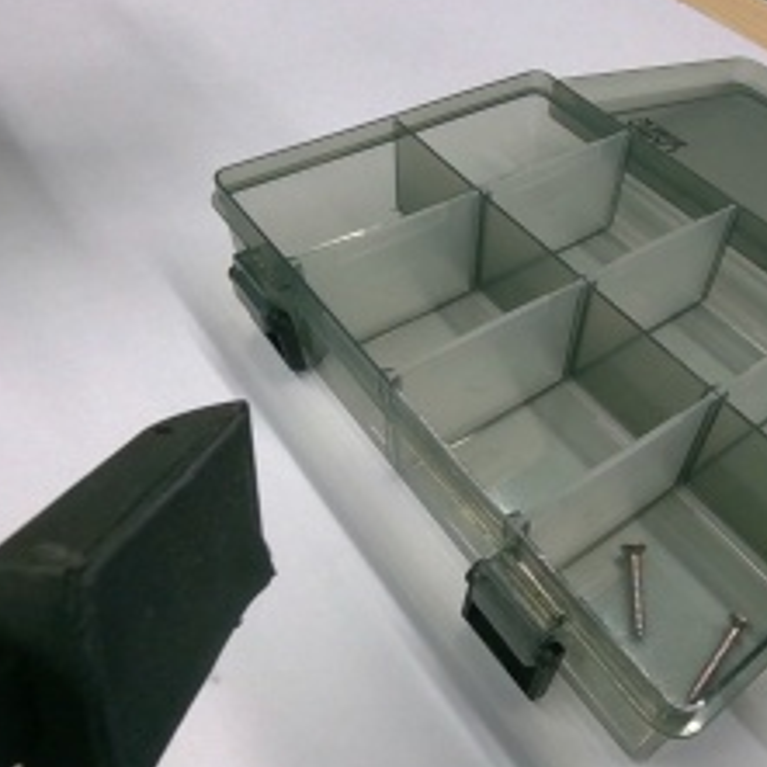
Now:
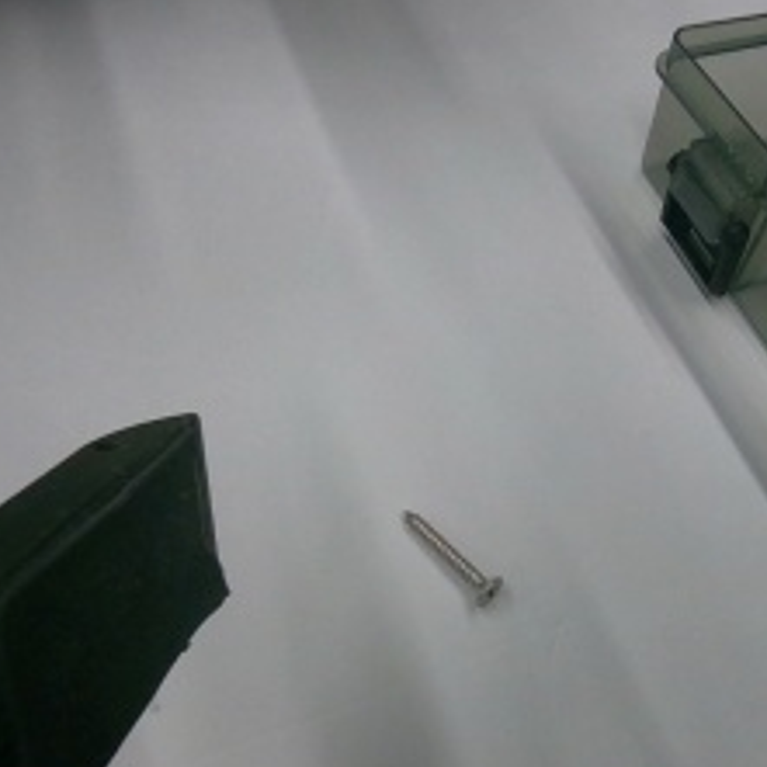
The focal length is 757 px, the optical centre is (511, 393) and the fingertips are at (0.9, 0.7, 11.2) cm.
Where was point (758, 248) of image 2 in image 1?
[306, 329]
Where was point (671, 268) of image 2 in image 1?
[268, 356]
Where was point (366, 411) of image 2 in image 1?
out of view
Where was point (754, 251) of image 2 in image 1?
[307, 332]
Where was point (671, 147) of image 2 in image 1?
[230, 261]
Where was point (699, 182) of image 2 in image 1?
[248, 285]
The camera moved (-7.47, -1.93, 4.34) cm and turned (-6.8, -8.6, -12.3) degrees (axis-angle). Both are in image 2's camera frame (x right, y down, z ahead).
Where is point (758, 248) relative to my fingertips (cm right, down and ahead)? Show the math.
Match in image 1: (306, 329)
Lens distortion: small
Without the rotation = (306, 329) rotated by (6.8, 8.6, 12.3) degrees = (448, 211)
Parallax in x = 448 - 758 = -310 px
Pixels from centre = 448 - 511 = -63 px
Depth = (focal length × move right - pixels from centre × move ahead) / parallax = (757 × (-7.47) - (-63) × 4.34) / (-310) = (-5654.79 - (-273.42)) / (-310) = -5381.37 / (-310) = 17.4 cm
Right of the camera = (x - centre x) × depth / focal length = (758 - 511) × 17.4 / 757 = 5.7 cm
Down from the camera = (y - centre y) × depth / focal length = (248 - 393) × 17.4 / 757 = -3.3 cm
Offset = (right, down, depth) - fingertips = (5.7, -3.3, 17.4) - (0.9, 0.7, 11.2) = (4.8, -4.0, 6.2) cm
If I closed now, would that point be between the fingertips? no
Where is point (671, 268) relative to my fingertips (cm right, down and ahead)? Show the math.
Match in image 1: (268, 356)
Lens distortion: small
Without the rotation = (268, 356) rotated by (6.8, 8.6, 12.3) degrees = (407, 230)
Parallax in x = 407 - 671 = -264 px
Pixels from centre = 407 - 511 = -104 px
Depth = (focal length × move right - pixels from centre × move ahead) / parallax = (757 × (-7.47) - (-104) × 4.34) / (-264) = (-5654.79 - (-451.36)) / (-264) = -5203.43 / (-264) = 19.7 cm
Right of the camera = (x - centre x) × depth / focal length = (671 - 511) × 19.7 / 757 = 4.2 cm
Down from the camera = (y - centre y) × depth / focal length = (268 - 393) × 19.7 / 757 = -3.3 cm
Offset = (right, down, depth) - fingertips = (4.2, -3.3, 19.7) - (0.9, 0.7, 11.2) = (3.3, -4.0, 8.5) cm
If I closed now, would that point be between the fingertips? no
